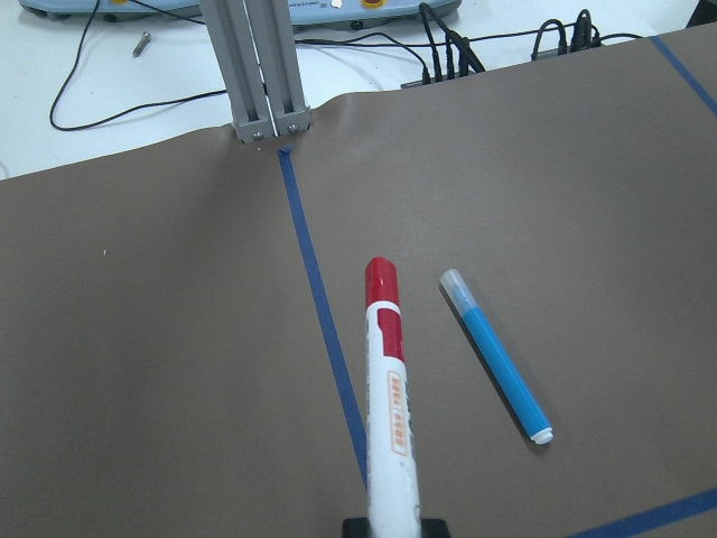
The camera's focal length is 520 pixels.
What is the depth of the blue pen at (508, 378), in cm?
35.4
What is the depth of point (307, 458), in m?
0.336
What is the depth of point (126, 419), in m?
0.356
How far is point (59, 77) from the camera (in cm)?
71.1
